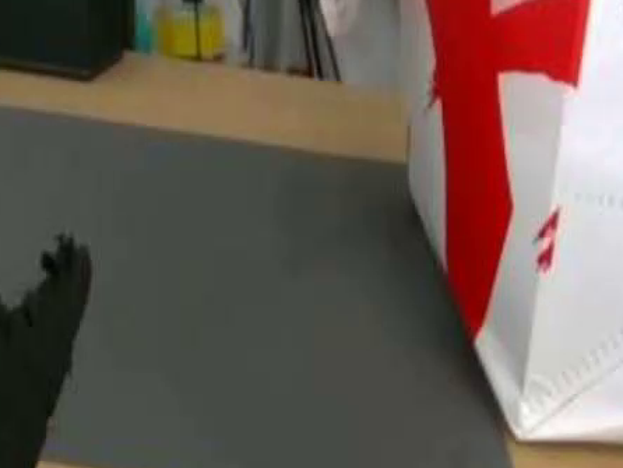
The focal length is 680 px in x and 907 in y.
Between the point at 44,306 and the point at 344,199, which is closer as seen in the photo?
the point at 44,306

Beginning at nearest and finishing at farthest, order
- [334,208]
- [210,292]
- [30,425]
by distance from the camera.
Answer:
[30,425] → [210,292] → [334,208]

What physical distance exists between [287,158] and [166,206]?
0.14m

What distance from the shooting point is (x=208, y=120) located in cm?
69.4

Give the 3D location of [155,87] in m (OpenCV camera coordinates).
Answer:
(-0.177, -0.123, 0.777)

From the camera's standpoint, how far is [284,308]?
16.61 inches

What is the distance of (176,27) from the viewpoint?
1.12 m

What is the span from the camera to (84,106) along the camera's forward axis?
68.8 cm

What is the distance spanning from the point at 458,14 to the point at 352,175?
0.897ft

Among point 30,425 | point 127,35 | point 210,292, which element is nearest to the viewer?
point 30,425

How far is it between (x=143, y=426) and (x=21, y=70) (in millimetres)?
536

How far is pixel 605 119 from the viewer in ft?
0.99

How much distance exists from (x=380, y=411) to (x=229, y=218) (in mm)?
205

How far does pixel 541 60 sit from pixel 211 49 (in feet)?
2.94

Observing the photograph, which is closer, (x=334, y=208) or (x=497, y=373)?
(x=497, y=373)

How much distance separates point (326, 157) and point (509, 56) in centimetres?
33.5

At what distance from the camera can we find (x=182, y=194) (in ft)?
1.76

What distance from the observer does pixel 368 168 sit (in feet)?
2.07

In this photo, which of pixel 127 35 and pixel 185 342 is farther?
pixel 127 35

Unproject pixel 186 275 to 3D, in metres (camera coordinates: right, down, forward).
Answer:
(-0.081, 0.021, 0.439)

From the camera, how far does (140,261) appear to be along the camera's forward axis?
1.471 feet

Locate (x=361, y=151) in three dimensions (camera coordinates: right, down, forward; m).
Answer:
(0.048, -0.060, 0.675)

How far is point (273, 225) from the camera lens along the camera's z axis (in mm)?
514
